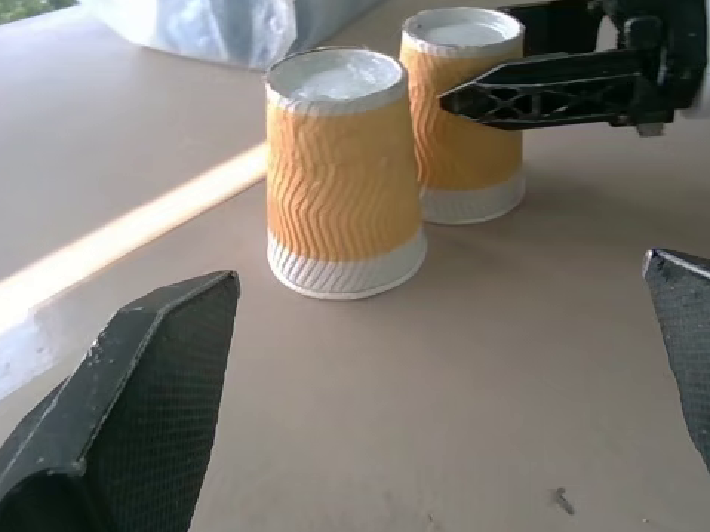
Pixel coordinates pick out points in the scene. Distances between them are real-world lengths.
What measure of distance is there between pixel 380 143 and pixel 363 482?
0.124 metres

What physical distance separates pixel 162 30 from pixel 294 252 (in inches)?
12.42

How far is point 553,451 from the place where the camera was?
0.617 ft

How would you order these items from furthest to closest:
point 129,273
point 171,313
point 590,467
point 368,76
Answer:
point 129,273 > point 368,76 > point 590,467 > point 171,313

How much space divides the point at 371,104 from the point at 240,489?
0.141m

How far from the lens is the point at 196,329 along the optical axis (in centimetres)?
8.4

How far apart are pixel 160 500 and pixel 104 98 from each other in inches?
16.69

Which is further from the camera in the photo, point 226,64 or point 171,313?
point 226,64

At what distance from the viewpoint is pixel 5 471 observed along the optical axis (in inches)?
2.34

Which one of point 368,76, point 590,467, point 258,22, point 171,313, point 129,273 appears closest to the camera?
point 171,313

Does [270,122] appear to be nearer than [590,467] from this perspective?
No

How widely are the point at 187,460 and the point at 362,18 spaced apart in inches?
19.86

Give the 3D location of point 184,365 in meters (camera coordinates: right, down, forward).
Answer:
(-0.023, 0.013, 0.079)

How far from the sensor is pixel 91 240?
0.977 feet

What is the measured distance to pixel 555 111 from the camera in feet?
0.745

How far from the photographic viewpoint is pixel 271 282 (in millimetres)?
263

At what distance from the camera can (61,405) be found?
6.5 centimetres

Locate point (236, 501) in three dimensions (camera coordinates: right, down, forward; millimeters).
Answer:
(-37, 73, 184)

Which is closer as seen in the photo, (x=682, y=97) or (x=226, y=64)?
(x=682, y=97)

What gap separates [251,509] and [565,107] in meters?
0.184

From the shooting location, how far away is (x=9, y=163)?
0.367m

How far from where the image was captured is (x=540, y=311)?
23.6cm

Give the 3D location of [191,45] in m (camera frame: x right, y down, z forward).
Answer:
(-0.130, -0.177, 0.468)
